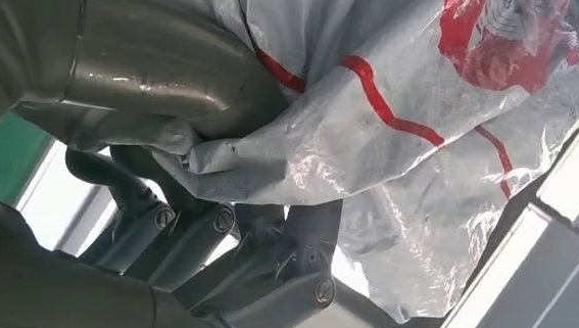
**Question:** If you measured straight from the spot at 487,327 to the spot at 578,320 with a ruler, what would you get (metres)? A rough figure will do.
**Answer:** 0.55 m

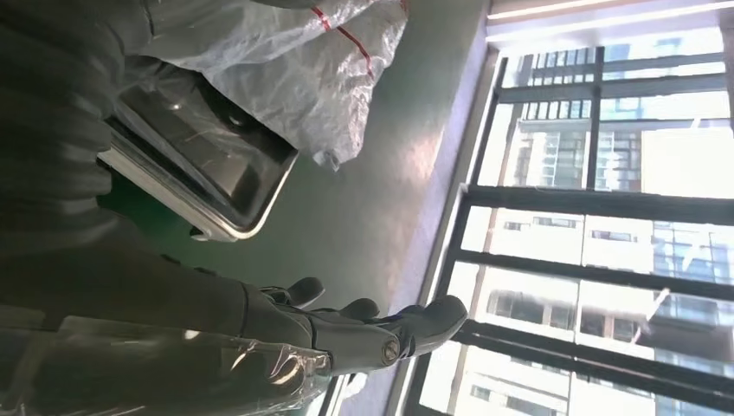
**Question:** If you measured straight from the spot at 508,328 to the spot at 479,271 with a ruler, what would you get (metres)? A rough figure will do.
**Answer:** 0.35 m

